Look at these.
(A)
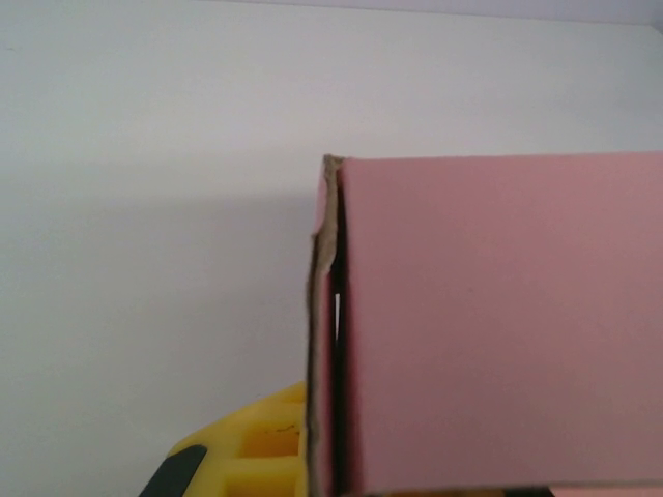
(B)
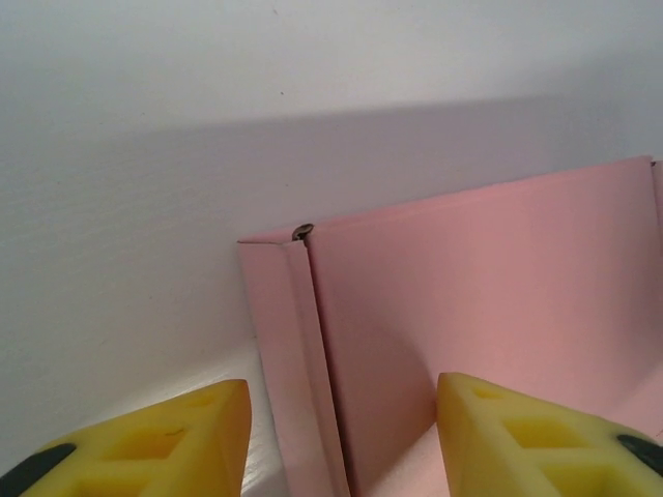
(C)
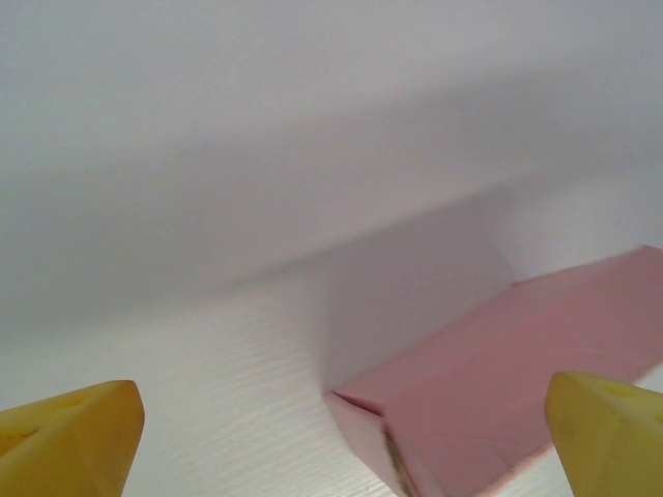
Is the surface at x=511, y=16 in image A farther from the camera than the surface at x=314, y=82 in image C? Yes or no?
yes
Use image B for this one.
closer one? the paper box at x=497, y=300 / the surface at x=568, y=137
the paper box at x=497, y=300
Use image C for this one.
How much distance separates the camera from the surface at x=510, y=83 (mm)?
approximately 320 mm
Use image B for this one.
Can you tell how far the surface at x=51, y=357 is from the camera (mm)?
approximately 93 mm
